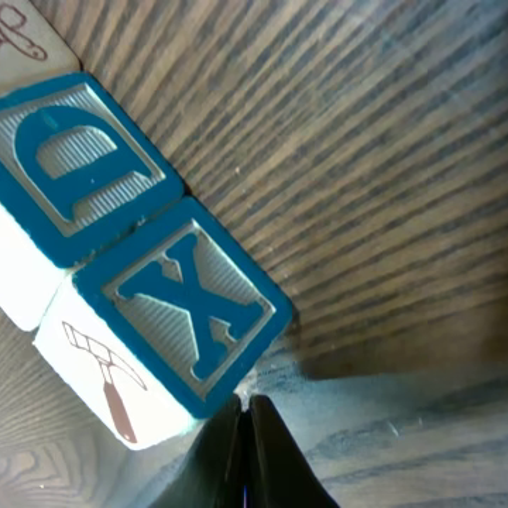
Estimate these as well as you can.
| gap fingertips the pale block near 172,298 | 3.5 cm |
